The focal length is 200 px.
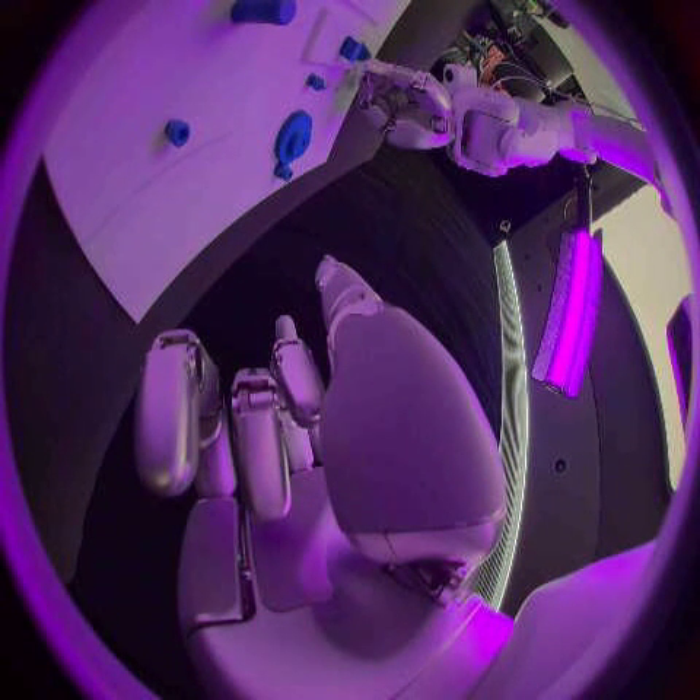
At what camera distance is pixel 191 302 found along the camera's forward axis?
24.4cm

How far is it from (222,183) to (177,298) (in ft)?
0.445

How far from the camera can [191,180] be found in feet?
0.378

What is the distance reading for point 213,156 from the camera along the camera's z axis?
0.120m

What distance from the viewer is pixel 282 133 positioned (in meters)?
0.171

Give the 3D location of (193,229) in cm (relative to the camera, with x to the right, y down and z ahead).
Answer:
(-15.9, -10.2, 15.9)

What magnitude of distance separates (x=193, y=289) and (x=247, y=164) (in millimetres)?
158

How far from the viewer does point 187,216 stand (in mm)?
139

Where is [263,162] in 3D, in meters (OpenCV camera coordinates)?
(-0.098, -0.182, 0.189)

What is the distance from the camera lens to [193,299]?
0.805ft

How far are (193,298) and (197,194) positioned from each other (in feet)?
0.497

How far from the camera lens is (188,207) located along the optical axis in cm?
13.4

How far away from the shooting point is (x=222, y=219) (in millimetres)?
196

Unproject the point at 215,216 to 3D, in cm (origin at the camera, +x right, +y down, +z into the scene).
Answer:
(-14.8, -12.2, 18.0)

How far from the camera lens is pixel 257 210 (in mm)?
269
